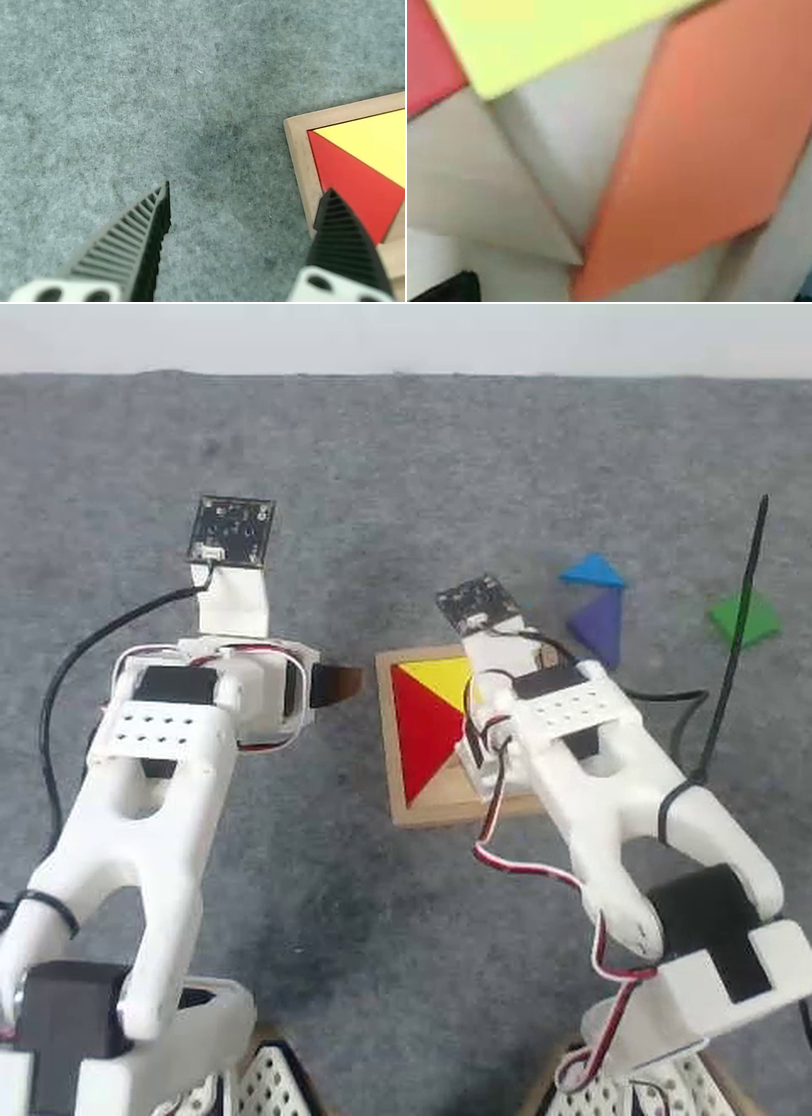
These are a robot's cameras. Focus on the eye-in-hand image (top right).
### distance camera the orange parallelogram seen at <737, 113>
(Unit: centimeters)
11.8 centimeters

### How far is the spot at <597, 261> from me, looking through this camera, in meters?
0.124 meters

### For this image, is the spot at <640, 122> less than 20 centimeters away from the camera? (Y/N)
Y

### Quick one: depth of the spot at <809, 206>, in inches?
4.9 inches

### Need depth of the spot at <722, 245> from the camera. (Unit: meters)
0.132 meters

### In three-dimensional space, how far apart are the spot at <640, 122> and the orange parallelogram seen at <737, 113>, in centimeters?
1.6 centimeters

